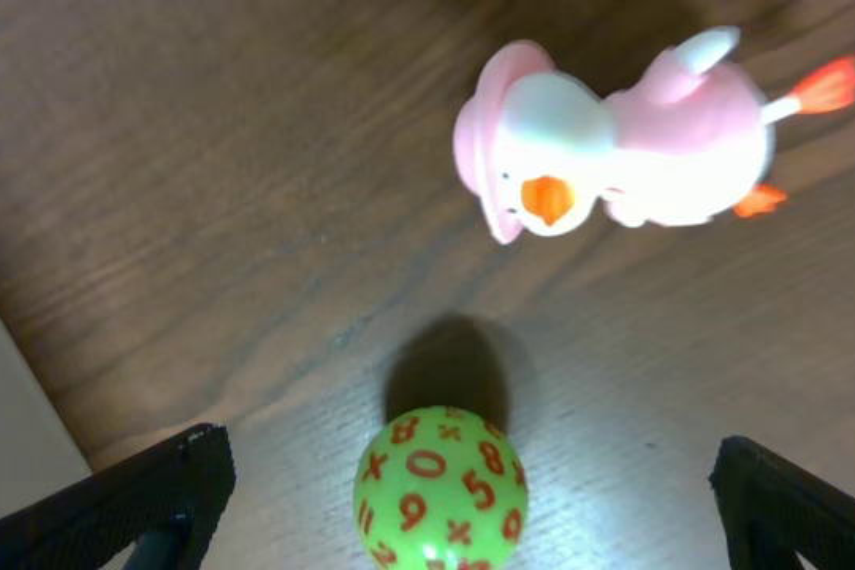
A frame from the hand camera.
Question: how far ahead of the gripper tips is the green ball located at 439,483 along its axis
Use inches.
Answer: 2.2

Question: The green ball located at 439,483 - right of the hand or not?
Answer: nope

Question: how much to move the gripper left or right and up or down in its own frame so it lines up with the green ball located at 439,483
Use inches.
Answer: left by 0.4; down by 2.4

